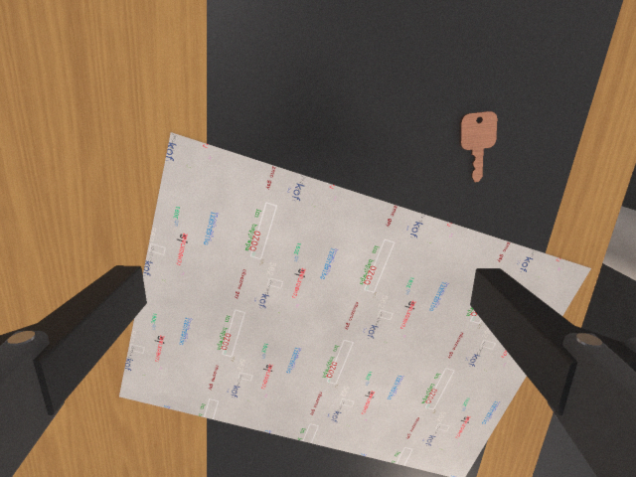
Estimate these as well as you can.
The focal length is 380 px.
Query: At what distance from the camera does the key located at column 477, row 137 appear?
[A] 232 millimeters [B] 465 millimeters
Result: A
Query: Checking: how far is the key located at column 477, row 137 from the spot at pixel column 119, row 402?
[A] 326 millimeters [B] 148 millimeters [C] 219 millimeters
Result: A
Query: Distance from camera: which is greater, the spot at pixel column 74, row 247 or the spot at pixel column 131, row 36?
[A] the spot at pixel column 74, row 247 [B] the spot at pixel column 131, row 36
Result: A
